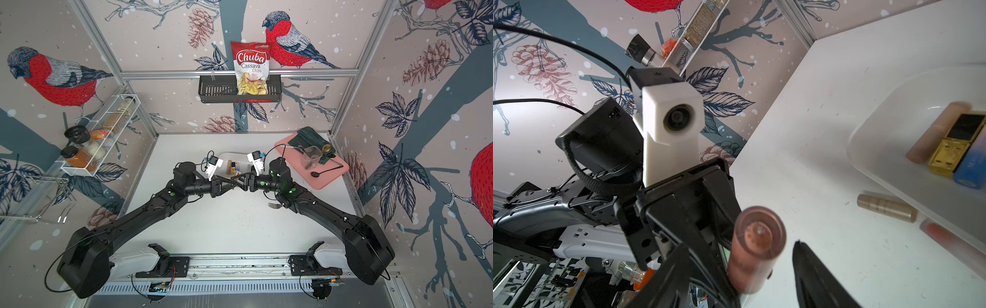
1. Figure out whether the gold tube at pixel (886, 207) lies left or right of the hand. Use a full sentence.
Measured against the claw, the gold tube at pixel (886, 207) lies right.
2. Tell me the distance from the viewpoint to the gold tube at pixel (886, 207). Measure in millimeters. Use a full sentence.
From the lens, the gold tube at pixel (886, 207) is about 238 millimetres away.
